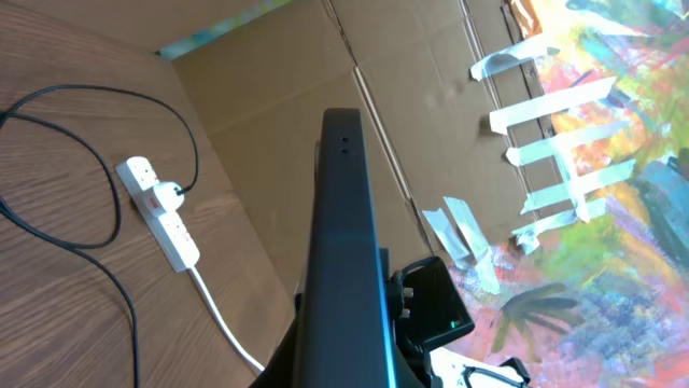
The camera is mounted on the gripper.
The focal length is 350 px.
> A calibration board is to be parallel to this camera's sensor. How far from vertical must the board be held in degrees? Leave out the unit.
6
